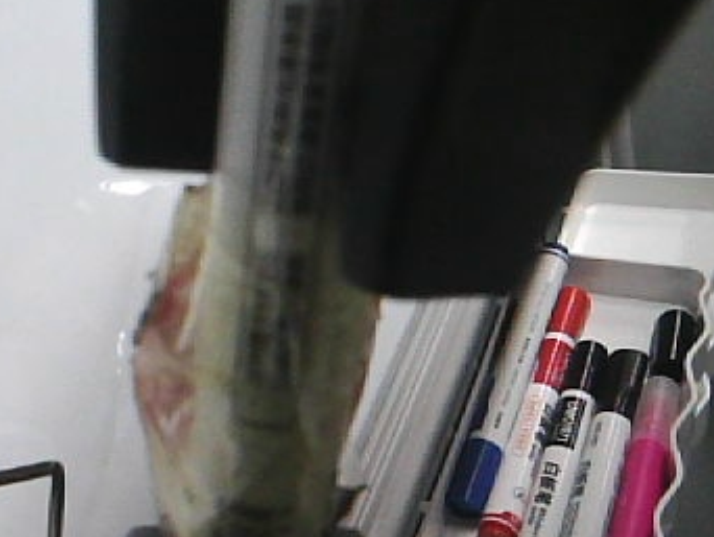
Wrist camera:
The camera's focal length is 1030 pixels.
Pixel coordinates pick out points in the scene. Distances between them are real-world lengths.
distance from point (174, 197) to point (383, 370) is roughly 0.070 m
The scene depth at point (383, 370) is 0.270 m.
Looking through the camera, point (635, 452) is about 0.431 m away.
Point (218, 147) lies at roughly 0.084 m from the camera.
In this image, the depth of point (174, 197) is roughly 0.256 m.
The distance from the camera to point (378, 412) is 0.261 m.
